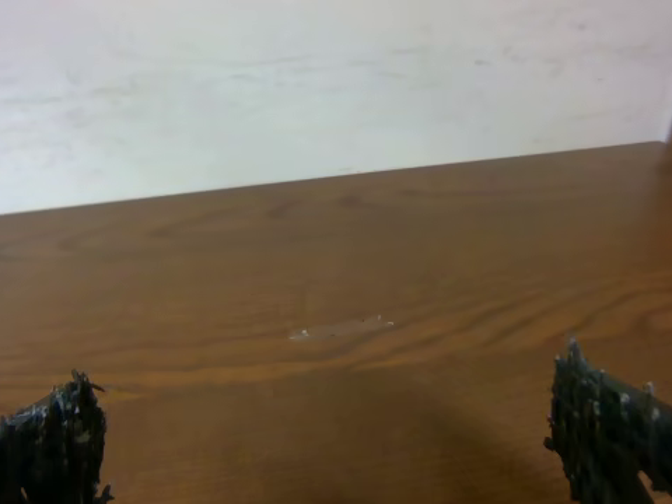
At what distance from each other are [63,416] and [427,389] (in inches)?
10.22

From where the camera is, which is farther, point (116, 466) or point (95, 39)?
point (95, 39)

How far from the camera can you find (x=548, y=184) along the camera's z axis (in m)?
0.56

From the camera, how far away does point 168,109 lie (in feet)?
1.79

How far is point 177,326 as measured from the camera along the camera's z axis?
1.220ft

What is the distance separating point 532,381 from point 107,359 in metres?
0.31

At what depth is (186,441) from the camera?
0.28 m

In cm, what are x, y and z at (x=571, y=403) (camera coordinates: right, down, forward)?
(4.6, 3.0, 9.0)

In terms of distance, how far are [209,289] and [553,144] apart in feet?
1.69

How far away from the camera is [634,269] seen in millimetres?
407

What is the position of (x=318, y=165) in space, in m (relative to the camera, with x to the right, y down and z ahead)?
(-0.024, -0.116, 0.612)

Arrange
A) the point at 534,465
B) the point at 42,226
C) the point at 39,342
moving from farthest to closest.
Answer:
the point at 42,226, the point at 39,342, the point at 534,465

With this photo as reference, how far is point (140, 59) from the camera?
1.680ft

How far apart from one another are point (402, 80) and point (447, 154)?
12.3 centimetres

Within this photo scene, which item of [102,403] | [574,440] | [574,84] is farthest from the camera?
[574,84]

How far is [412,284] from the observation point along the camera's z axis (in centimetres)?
40.5

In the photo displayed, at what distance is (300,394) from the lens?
12.10 inches

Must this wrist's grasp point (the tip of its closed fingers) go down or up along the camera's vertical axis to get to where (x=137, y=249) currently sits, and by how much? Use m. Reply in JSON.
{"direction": "up", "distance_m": 0.037}

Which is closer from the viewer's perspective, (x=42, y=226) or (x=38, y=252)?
(x=38, y=252)

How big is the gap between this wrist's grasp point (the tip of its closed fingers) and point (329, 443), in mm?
198

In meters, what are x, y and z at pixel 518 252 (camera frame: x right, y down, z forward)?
(0.173, 0.001, 0.440)

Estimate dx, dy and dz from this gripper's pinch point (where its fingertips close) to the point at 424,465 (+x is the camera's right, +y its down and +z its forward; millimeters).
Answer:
(55, 87, 166)

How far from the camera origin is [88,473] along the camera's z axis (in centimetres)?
8.7

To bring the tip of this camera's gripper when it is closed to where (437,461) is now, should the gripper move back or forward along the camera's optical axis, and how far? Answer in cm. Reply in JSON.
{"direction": "forward", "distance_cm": 16.8}

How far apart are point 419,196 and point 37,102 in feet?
1.54

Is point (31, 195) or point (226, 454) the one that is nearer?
point (226, 454)

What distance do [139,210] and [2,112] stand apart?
0.637ft
